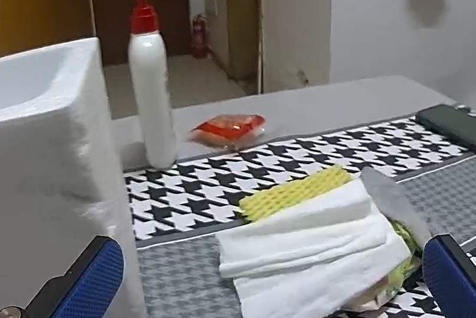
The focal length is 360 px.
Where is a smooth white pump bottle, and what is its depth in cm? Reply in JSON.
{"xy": [145, 49], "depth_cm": 33.8}
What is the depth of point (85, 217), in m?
0.154
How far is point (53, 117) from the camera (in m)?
0.131
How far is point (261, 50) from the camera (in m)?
2.192
